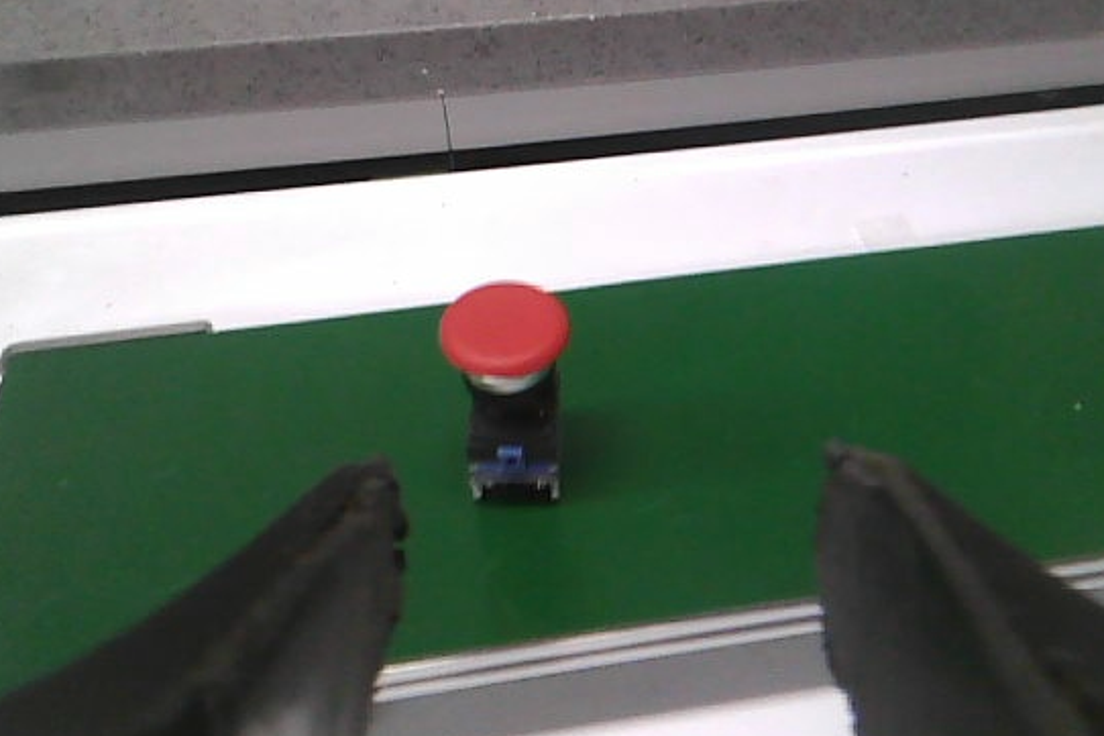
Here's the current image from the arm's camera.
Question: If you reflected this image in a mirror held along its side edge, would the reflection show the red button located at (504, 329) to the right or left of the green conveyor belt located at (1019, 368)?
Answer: right

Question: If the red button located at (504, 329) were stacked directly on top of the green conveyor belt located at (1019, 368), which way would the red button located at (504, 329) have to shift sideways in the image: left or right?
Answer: right

